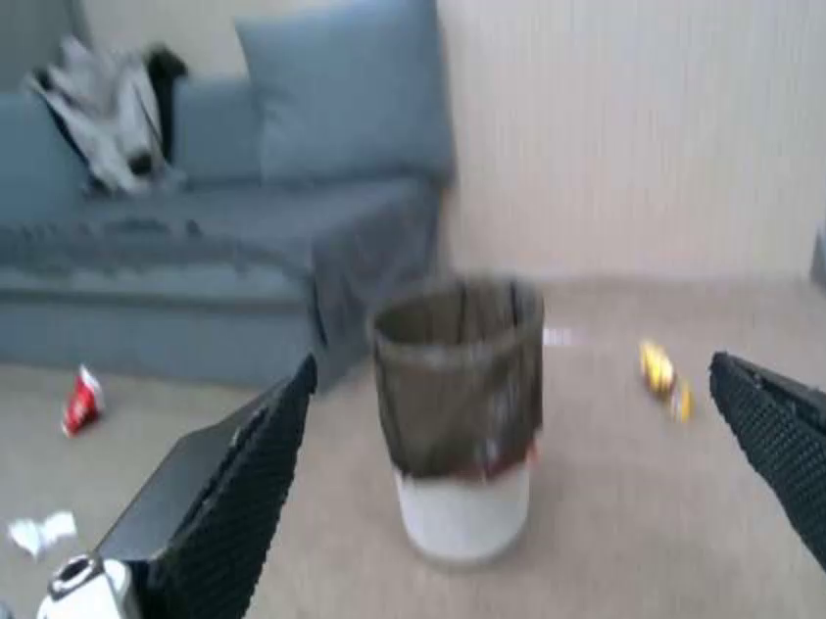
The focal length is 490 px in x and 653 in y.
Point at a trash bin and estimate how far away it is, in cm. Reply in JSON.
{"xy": [432, 395], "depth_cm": 58.9}
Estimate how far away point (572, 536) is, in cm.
70.4
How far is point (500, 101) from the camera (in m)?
1.59
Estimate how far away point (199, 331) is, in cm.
119.7
